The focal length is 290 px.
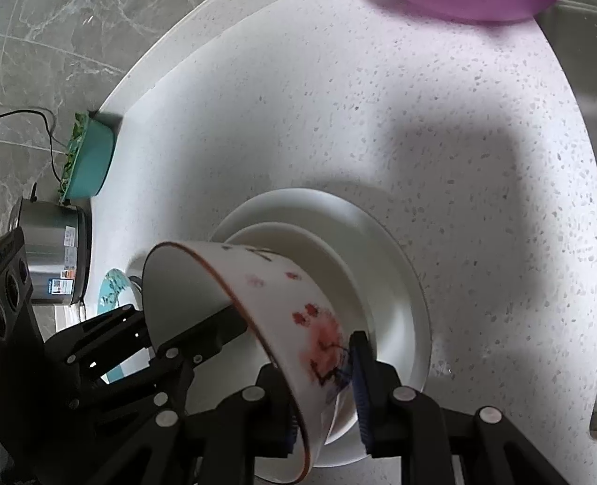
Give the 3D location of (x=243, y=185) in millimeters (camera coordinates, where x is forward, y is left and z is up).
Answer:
(257, 51, 53)

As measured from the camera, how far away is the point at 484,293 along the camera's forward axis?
14.2 cm

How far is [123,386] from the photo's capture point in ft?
0.300

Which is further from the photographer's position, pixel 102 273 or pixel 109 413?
pixel 102 273

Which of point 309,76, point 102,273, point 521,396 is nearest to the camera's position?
point 521,396

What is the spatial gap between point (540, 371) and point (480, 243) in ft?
0.299

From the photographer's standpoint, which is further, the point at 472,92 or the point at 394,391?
the point at 472,92

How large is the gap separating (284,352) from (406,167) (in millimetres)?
150

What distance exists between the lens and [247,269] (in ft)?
0.298

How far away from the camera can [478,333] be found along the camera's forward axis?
14.1 centimetres

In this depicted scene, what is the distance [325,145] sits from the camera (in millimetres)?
215

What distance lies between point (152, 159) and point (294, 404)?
410mm

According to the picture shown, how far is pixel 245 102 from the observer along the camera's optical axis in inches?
10.81

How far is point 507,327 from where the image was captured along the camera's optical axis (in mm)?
131

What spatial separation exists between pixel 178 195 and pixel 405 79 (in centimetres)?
26.8

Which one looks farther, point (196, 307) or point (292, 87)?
point (292, 87)

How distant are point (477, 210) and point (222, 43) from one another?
0.388 m

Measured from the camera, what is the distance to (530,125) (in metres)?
0.132

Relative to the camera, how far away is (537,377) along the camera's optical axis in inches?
4.49

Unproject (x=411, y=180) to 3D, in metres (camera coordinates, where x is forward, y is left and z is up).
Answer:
(0.176, -0.073, 0.042)

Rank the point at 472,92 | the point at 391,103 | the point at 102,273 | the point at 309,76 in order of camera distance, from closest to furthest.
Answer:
the point at 472,92, the point at 391,103, the point at 309,76, the point at 102,273

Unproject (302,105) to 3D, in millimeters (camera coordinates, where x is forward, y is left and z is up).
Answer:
(233, -1, 121)

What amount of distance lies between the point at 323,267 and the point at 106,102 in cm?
62.3
